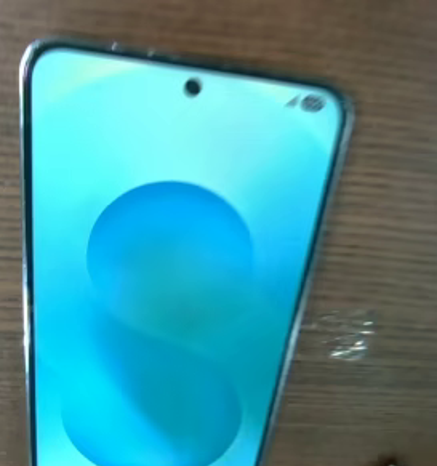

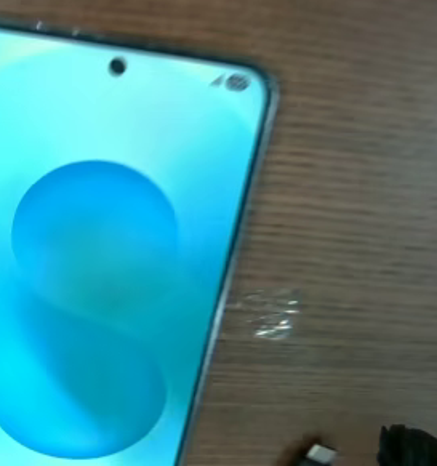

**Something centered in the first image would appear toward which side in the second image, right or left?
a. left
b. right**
a

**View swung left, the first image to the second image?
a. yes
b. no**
b

